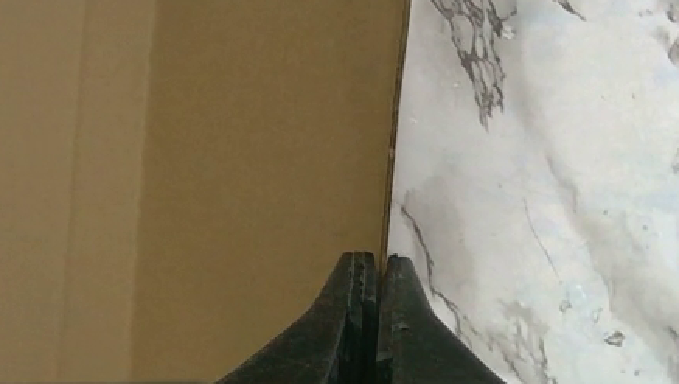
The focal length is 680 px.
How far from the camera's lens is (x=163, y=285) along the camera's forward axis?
242mm

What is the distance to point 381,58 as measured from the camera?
5.62 inches

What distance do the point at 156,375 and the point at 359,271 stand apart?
0.152m

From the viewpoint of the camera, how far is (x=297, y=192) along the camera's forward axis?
0.562ft

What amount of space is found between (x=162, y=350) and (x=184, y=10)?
0.392 ft

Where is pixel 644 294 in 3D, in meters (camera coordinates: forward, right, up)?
(0.266, 0.125, -0.042)

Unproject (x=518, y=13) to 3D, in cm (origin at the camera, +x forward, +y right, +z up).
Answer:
(26.1, 7.1, 7.1)

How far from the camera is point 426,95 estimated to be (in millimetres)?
263

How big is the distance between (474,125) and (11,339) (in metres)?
0.194

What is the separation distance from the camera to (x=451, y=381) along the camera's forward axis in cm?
7.8

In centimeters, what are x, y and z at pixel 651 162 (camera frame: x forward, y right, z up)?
(26.3, 12.7, 1.2)

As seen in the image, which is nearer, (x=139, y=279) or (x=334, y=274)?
(x=334, y=274)

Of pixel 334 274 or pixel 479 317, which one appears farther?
pixel 479 317

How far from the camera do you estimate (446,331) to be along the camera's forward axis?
3.77 inches

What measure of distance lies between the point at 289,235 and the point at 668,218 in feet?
0.566

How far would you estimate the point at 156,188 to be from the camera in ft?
0.811

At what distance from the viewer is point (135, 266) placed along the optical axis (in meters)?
0.259

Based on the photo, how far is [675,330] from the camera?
267 mm

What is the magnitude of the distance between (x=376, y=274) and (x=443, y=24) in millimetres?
161

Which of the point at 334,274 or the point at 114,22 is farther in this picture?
the point at 114,22

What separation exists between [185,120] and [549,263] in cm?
15.0
